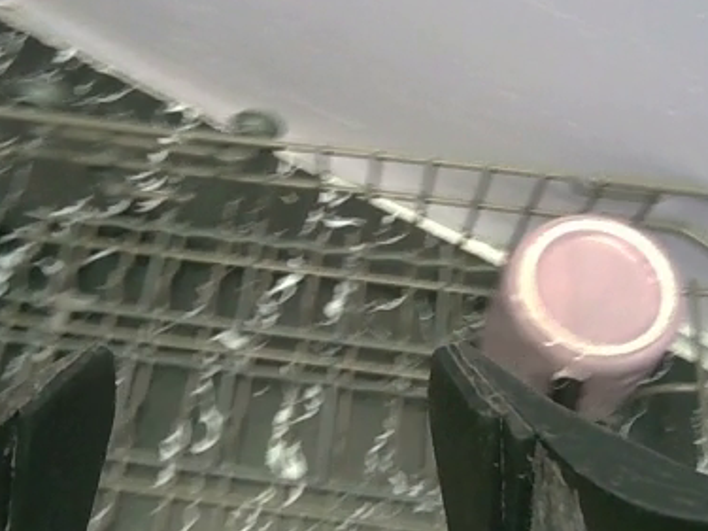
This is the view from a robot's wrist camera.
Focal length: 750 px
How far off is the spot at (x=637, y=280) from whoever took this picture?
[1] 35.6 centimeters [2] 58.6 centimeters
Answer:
1
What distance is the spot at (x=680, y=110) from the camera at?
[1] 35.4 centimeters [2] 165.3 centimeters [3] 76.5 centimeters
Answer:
1
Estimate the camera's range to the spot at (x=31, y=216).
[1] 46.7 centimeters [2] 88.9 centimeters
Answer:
1
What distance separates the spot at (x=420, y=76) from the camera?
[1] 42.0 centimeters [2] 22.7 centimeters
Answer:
1
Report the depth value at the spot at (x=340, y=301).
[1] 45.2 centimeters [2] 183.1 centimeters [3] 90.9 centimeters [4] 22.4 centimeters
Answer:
1
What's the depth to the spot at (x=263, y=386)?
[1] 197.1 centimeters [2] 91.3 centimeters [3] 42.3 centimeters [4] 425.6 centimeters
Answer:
3
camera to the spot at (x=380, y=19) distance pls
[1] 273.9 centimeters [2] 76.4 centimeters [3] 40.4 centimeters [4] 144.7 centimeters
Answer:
3
